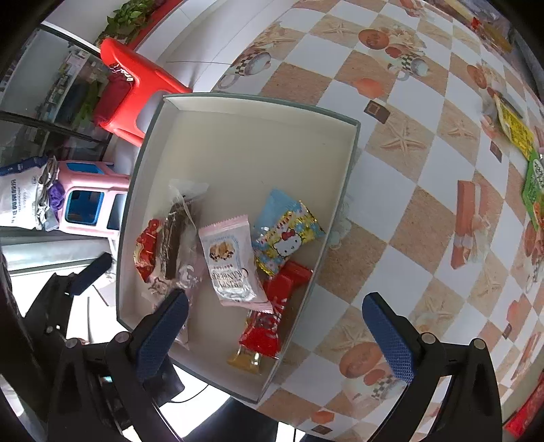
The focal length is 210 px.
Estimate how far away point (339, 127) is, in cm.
15.7
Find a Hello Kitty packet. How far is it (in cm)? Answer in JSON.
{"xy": [286, 238], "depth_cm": 16.3}
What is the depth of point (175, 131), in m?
0.205
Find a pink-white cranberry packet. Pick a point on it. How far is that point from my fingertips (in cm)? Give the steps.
Where the fingertips would meet: at (275, 290), depth: about 12.9 cm
Pink-white cranberry packet: at (228, 258), depth: about 15.9 cm
Ahead = object depth - fingertip depth = 15.9 - 12.9 = 3.0 cm
Right of the fingertips: about -3.7 cm
Down from the fingertips: about -1.6 cm
Distance = sqrt(ahead^2 + right^2 + down^2) = sqrt(3.0^2 + (-3.7)^2 + (-1.6)^2) = 5.0 cm
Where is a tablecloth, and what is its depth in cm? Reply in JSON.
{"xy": [408, 170], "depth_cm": 16.3}
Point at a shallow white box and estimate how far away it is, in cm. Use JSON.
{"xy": [258, 102], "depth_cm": 15.9}
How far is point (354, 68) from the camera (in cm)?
16.8
